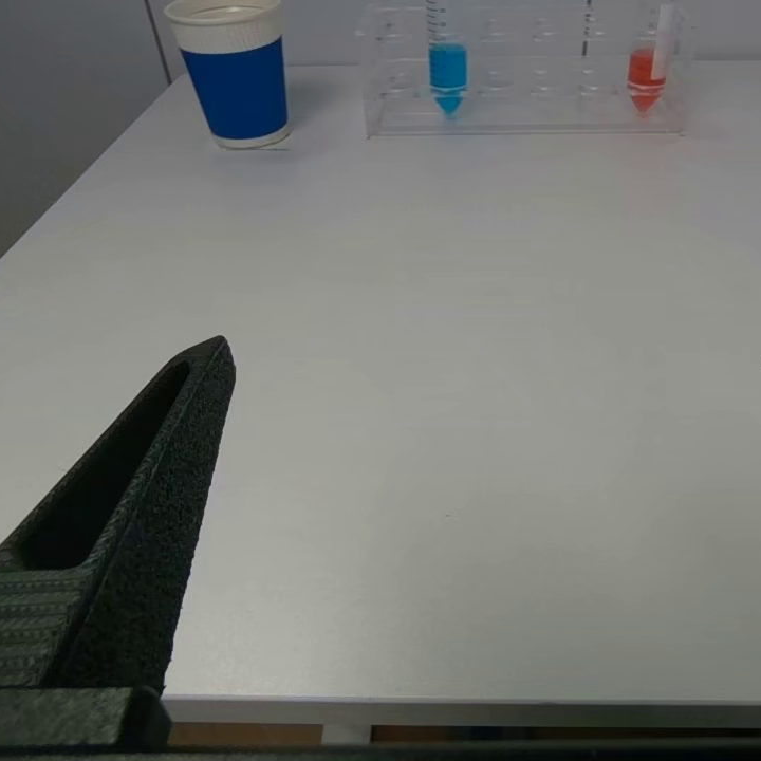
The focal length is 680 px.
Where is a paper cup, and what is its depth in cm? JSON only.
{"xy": [239, 109], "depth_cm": 48.3}
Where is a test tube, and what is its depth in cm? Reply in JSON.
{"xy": [446, 49], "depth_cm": 49.2}
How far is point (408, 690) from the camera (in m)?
0.207
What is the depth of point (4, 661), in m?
0.063
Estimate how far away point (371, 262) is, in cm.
38.3
